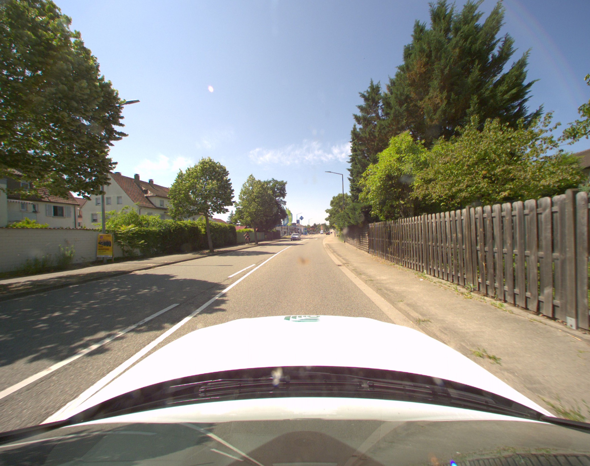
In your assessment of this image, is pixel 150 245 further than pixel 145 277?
Yes

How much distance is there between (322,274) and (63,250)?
1235 cm

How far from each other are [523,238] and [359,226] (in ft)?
42.0

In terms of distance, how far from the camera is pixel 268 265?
10040 mm

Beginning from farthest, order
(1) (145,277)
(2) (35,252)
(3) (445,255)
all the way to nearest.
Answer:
(2) (35,252) → (1) (145,277) → (3) (445,255)

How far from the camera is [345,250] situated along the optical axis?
16.6 meters

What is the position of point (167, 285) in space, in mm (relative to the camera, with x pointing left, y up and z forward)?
(3788, -1534, 6368)

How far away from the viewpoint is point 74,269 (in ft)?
30.1

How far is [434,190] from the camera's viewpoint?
6.43 meters

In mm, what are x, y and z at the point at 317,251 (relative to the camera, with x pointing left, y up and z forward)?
(-1417, -1564, 17173)

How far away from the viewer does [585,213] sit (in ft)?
9.51

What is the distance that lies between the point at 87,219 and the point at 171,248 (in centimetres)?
3379

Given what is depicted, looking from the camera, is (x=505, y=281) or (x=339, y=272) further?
(x=339, y=272)

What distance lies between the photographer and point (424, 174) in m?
7.31

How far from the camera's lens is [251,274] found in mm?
7942

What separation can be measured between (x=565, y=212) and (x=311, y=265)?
7.92 meters

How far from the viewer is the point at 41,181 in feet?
28.7

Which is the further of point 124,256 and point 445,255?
point 124,256

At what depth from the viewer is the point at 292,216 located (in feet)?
252

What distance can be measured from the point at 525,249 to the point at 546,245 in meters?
0.30

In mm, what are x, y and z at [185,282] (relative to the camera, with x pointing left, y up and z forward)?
(3476, -1530, 6739)

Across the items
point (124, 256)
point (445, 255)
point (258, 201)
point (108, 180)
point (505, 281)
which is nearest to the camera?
point (505, 281)

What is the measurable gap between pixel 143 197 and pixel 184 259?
35160mm
